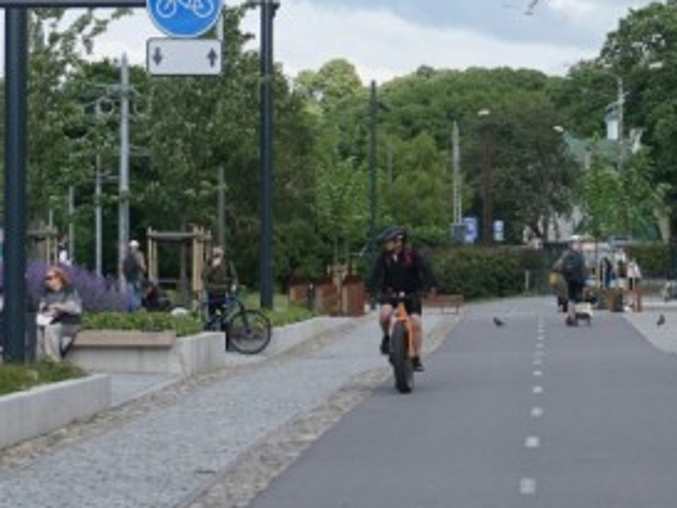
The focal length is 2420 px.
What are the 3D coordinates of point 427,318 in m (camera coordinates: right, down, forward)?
(2.16, 1.56, 58.47)

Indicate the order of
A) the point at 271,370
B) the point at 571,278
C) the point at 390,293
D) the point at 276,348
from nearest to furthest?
the point at 390,293
the point at 271,370
the point at 276,348
the point at 571,278

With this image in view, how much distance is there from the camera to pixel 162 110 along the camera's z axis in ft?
185

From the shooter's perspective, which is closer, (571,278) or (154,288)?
(154,288)

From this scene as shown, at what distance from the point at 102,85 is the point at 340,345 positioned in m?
12.1

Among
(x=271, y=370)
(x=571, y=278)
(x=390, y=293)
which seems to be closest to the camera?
(x=390, y=293)

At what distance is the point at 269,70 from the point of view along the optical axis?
4398cm

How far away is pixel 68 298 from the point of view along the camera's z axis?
30.9m

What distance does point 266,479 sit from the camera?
17059 millimetres

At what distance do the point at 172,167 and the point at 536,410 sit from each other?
33.1 m

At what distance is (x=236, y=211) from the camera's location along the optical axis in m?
71.4

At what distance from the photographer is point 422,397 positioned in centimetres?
2561

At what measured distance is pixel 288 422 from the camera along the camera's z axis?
22.5m

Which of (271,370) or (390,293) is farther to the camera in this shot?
(271,370)

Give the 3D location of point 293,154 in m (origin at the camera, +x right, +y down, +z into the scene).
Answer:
(-1.46, -3.26, 79.31)

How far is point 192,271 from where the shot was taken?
184ft

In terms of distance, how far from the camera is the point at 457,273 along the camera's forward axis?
258ft

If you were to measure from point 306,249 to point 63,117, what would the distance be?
2727 centimetres

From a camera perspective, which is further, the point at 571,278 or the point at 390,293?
the point at 571,278

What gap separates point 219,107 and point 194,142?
138 centimetres

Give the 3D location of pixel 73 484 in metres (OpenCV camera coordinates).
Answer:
(-1.85, 1.61, 17.04)

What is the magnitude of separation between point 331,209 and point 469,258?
695cm

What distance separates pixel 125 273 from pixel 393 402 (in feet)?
59.4
